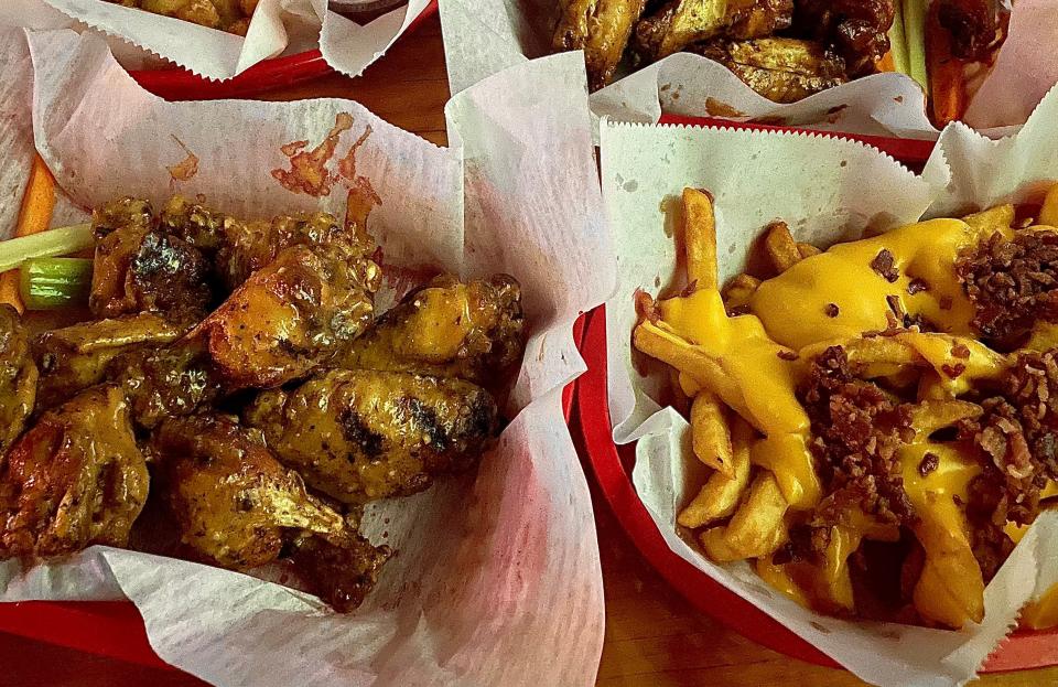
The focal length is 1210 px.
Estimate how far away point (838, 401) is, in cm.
39.7
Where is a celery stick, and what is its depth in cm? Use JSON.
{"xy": [54, 282], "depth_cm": 44.4}
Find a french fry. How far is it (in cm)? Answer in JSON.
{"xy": [722, 484], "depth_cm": 41.2}
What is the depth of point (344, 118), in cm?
44.1
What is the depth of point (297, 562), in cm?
41.2
